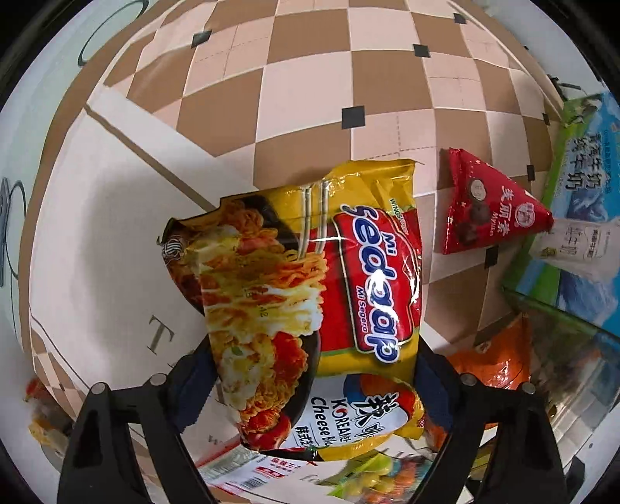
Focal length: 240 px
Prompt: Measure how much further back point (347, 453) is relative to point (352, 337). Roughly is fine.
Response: about 3 cm

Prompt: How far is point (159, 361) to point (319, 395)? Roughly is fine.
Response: about 10 cm

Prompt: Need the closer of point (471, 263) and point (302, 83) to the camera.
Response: point (302, 83)

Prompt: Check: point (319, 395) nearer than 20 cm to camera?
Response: yes

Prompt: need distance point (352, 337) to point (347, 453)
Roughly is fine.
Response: about 10 cm

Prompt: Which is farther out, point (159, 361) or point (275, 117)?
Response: point (159, 361)

